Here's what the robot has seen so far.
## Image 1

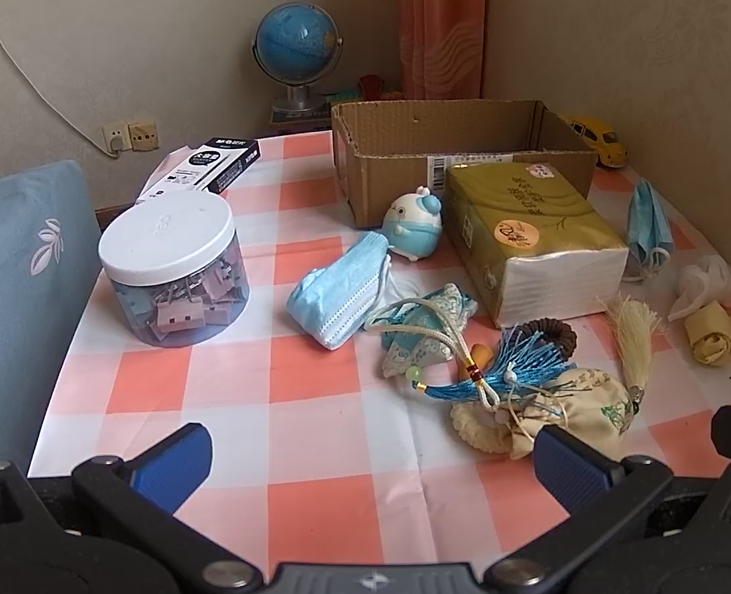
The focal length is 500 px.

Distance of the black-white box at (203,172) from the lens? 492 mm or so.
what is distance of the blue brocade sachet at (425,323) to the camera Looks like 290 mm.
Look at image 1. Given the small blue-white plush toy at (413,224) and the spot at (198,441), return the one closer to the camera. The spot at (198,441) sits closer.
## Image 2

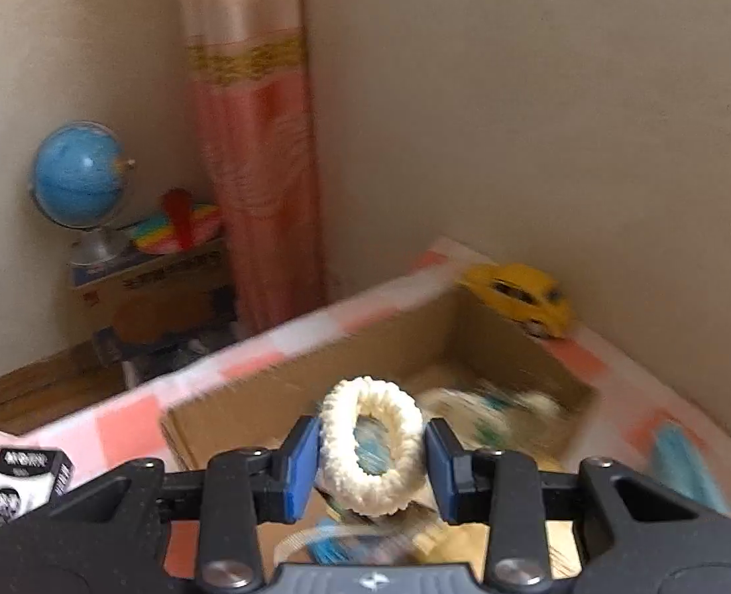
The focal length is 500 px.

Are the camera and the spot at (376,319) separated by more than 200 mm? yes
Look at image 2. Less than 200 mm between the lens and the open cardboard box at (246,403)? no
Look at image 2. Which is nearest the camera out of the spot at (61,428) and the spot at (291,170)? Going with the spot at (61,428).
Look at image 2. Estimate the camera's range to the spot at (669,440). The spot at (669,440) sits about 248 mm away.
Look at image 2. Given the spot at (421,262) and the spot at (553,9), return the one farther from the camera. The spot at (421,262) is more distant.
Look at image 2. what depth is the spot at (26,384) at I'd say 1052 mm.
